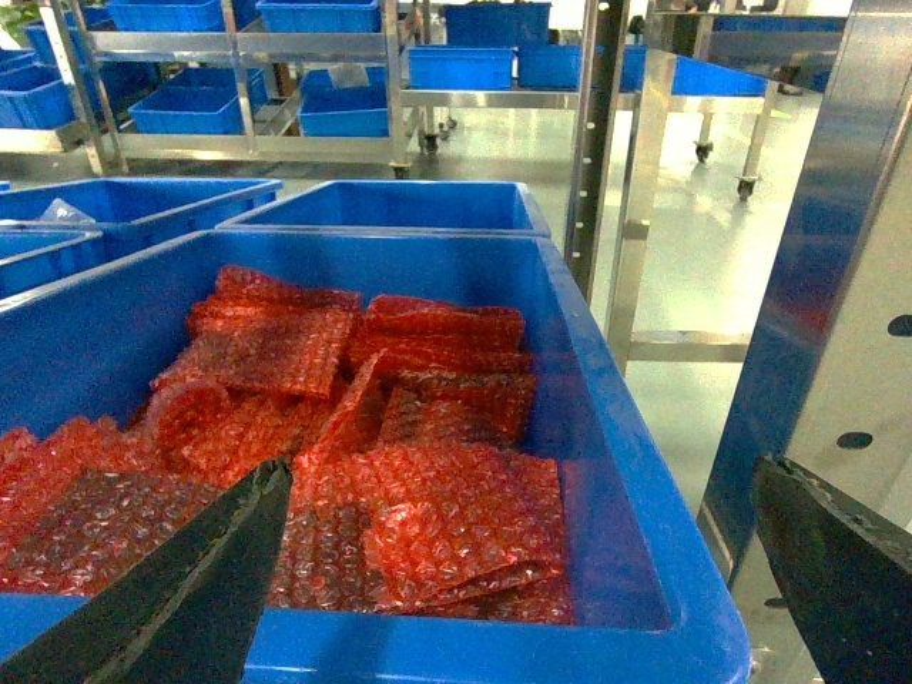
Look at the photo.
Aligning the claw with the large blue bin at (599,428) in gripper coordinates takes 4.0 cm to the right and 6.1 cm down.
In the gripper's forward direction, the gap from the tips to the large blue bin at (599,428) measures 9.6 cm.
